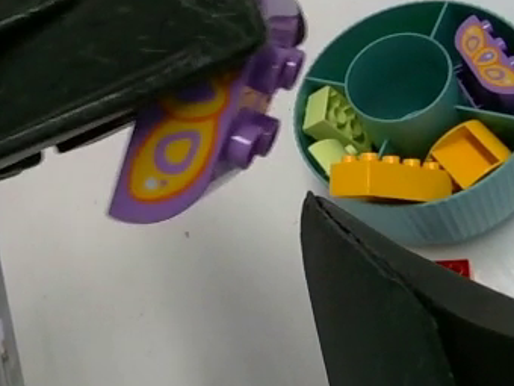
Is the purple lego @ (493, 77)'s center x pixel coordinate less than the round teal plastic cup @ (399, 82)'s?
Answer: no
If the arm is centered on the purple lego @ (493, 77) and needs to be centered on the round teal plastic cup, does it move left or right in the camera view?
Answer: left
